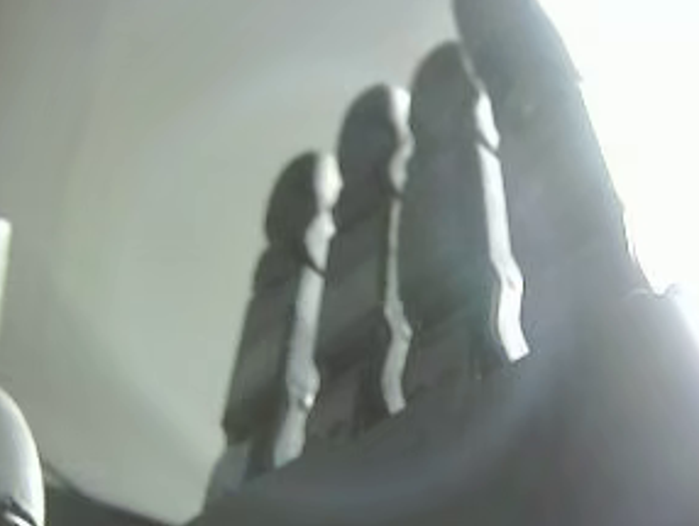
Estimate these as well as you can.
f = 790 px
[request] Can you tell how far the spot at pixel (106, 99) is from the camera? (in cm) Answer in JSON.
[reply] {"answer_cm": 45.3}
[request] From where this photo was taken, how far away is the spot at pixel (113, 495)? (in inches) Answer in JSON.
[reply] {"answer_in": 22.8}
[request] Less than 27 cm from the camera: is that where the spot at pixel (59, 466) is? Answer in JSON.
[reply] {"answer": false}
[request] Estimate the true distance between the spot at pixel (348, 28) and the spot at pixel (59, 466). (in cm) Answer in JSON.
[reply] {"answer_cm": 37.5}
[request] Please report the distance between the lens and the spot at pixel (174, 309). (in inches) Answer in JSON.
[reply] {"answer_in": 19.9}
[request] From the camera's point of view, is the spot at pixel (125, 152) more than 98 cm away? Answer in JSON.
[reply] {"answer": false}
